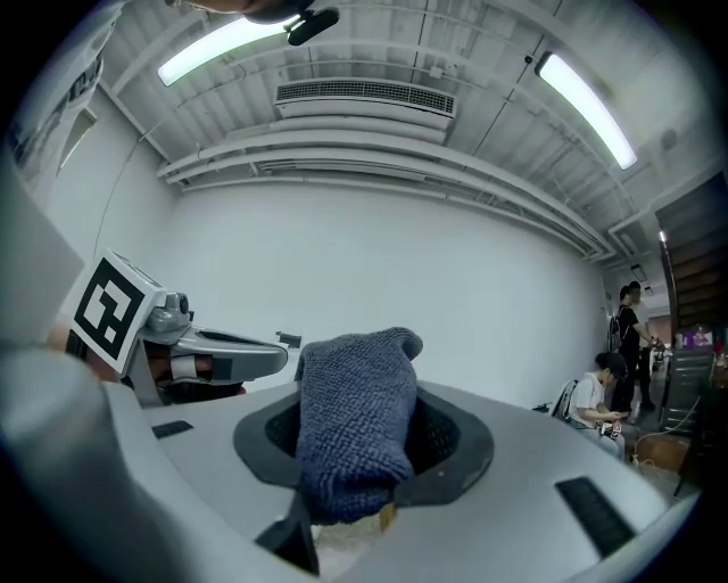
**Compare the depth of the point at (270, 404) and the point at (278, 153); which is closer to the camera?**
the point at (270, 404)

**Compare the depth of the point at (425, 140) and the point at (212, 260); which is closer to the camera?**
the point at (425, 140)

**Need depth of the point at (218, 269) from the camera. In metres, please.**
1.24 m

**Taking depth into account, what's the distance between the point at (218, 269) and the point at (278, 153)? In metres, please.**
1.09 m

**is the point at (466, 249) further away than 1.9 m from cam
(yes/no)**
no

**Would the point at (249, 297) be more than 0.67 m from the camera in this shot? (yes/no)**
yes

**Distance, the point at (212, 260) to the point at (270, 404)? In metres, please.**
1.83 m

